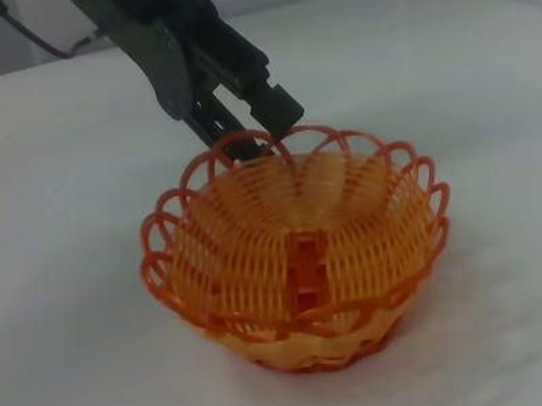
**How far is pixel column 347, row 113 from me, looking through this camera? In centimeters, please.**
about 55.9 cm

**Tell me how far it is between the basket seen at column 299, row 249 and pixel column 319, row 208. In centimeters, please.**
about 3.2 cm

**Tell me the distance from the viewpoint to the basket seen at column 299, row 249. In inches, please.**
about 15.4 in

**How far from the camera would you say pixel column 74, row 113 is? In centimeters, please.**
about 65.2 cm

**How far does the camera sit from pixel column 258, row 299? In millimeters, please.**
about 356 mm

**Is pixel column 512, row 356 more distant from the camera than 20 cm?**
yes

